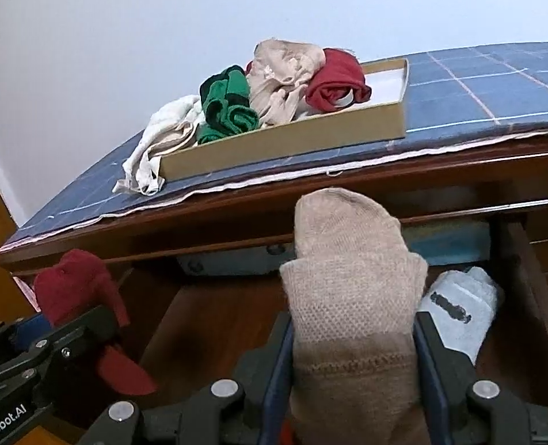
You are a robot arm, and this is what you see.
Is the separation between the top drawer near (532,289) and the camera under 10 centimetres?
no

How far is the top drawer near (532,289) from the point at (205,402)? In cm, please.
21.1 centimetres

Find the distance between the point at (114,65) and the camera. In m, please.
0.757 metres

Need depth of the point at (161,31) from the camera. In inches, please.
27.2 inches

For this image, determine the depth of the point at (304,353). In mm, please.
101 millimetres

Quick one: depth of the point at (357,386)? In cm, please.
9.4 centimetres

